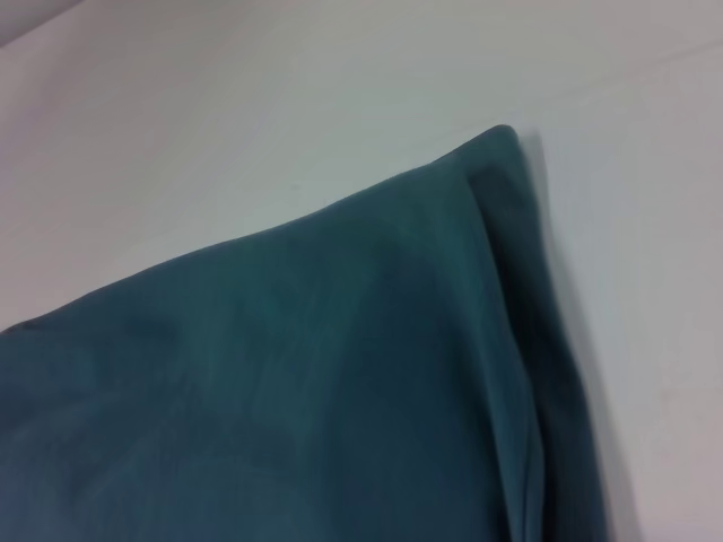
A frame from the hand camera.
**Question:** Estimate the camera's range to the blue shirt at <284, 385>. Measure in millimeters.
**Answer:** about 305 mm

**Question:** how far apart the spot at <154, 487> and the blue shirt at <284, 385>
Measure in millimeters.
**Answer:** about 74 mm

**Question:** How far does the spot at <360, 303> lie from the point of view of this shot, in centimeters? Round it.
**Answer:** about 31 cm

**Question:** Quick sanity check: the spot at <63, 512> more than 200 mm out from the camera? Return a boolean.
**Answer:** true

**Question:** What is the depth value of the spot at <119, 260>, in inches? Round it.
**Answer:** about 18 in

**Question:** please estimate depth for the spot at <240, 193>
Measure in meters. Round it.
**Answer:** about 0.44 m

